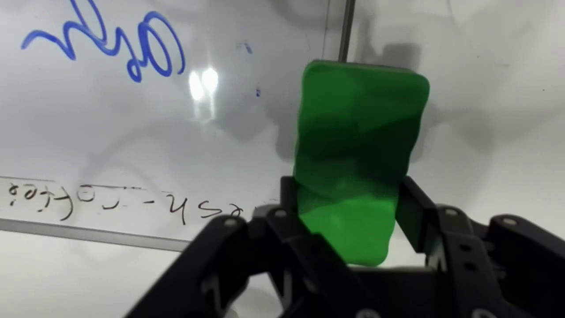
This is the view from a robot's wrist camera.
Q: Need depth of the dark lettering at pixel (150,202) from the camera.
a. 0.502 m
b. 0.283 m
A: b
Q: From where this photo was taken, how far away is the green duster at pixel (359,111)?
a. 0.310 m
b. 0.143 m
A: b
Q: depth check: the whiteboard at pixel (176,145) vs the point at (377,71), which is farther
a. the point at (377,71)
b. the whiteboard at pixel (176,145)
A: b
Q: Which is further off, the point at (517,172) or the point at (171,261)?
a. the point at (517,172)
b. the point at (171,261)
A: b
